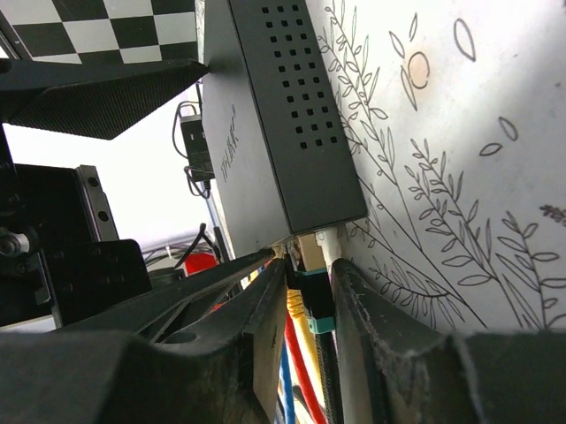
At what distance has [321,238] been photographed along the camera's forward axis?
6.22 inches

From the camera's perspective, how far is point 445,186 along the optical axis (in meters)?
0.079

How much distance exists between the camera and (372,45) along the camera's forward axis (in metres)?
0.093

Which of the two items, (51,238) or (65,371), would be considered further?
(51,238)

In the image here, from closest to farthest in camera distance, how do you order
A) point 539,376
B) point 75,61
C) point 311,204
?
point 539,376 → point 311,204 → point 75,61

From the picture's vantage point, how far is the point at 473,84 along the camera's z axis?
0.066 metres

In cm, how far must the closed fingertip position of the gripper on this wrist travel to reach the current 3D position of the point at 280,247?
1.3

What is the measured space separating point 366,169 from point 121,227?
880 millimetres

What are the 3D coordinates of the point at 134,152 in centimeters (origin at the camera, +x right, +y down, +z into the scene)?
(-28.8, -11.7, 77.1)

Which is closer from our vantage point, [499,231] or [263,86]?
[499,231]

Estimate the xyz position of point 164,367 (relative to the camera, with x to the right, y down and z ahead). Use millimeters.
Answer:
(-13, 17, 43)

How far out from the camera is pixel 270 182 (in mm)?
123

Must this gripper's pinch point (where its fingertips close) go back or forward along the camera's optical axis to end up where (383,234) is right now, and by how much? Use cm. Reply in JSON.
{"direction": "back", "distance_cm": 3.7}

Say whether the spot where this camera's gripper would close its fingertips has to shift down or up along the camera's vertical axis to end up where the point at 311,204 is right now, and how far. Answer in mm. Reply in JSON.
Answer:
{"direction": "up", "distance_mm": 22}

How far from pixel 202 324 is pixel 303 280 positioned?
0.195 feet

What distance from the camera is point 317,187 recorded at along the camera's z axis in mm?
117

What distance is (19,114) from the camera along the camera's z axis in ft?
0.570

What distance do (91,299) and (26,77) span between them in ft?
0.321

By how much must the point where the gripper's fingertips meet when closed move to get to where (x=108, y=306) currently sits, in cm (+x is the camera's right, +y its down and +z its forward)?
(-9.2, 2.5, 3.6)

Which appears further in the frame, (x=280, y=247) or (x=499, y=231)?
(x=280, y=247)

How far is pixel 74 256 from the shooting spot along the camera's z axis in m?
0.182

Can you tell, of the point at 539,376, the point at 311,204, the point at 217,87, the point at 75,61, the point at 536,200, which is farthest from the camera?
the point at 75,61

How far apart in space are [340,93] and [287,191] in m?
0.034

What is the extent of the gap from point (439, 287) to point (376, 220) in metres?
0.030

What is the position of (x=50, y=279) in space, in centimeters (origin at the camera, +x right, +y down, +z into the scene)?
(-9.9, 2.9, 16.9)

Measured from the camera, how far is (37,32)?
1.081ft

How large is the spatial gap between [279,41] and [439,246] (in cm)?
8.2
